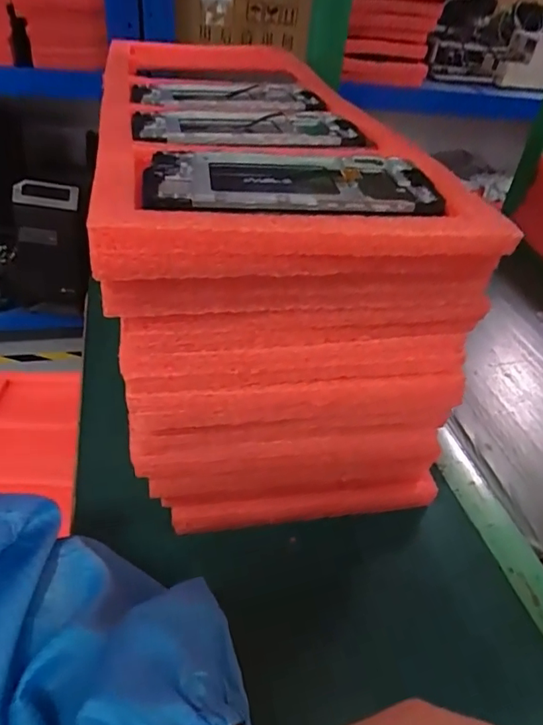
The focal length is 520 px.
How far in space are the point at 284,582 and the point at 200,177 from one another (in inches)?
10.81

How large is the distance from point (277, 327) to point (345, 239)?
0.063 meters

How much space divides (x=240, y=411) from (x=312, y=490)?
0.385 ft

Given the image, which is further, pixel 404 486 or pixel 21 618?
pixel 404 486

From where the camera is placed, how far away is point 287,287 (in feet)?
0.859

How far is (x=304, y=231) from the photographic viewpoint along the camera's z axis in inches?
9.36

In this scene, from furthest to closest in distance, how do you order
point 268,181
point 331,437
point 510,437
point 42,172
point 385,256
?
point 42,172 → point 510,437 → point 331,437 → point 268,181 → point 385,256

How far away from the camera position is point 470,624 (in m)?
0.371

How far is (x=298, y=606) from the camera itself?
370 mm

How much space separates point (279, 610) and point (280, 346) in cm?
19.9

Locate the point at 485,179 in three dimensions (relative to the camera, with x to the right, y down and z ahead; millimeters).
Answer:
(770, -660, 1879)

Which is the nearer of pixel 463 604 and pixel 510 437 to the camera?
pixel 463 604

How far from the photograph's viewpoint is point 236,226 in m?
0.232

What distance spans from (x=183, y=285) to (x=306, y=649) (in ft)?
0.909

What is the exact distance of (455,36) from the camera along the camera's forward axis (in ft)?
5.364

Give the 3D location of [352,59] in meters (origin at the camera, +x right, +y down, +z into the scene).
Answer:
(0.211, -0.788, 1.356)

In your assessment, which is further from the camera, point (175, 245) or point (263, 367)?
point (263, 367)

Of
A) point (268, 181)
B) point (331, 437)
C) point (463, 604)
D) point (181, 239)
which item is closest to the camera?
point (181, 239)

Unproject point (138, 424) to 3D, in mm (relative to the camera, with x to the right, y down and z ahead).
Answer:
(-77, 36, 302)

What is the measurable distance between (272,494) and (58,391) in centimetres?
54.8

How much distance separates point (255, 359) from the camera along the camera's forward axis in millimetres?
290

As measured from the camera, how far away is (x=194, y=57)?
0.622 metres

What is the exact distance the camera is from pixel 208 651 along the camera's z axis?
252mm
